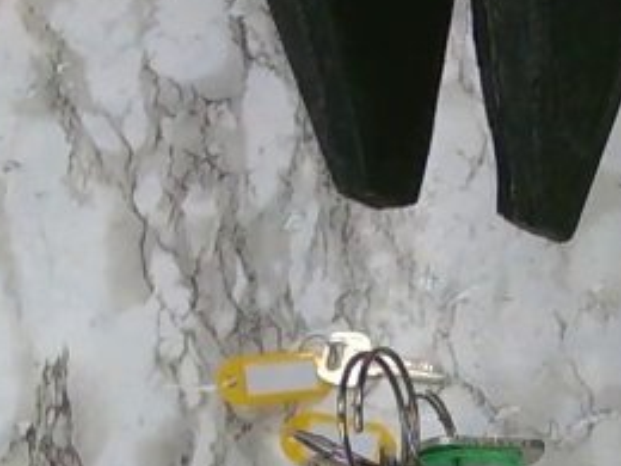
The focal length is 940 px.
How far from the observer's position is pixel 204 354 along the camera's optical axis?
1.353 feet

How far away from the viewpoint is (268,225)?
1.423 feet

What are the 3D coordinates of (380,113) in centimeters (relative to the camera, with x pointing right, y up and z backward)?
(1.0, 1.7, -13.8)

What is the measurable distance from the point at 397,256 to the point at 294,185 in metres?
0.06

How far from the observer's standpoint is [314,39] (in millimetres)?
129

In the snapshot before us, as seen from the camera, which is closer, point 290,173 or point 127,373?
point 127,373

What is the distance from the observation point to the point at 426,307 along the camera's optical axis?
1.311 ft

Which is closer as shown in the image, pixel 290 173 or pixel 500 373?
pixel 500 373

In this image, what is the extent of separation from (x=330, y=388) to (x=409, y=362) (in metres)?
0.04

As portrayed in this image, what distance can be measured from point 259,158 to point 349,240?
2.43 inches

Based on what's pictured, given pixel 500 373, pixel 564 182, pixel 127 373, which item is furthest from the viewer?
pixel 127 373

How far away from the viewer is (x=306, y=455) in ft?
1.24

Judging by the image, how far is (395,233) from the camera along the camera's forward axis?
16.47 inches

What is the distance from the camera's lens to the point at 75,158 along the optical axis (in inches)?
18.60

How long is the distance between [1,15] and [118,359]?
8.10 inches

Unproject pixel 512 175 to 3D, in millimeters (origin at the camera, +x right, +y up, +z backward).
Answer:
(25, 7, -118)

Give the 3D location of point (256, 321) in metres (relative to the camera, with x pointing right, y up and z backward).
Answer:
(-0.023, -0.039, -0.414)

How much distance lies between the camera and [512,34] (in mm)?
110

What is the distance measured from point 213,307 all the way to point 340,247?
0.06 m

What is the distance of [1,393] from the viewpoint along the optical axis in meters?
0.42

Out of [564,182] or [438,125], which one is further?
[438,125]

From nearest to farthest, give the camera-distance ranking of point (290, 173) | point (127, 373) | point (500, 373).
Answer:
point (500, 373)
point (127, 373)
point (290, 173)

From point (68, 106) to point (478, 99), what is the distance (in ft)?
0.66
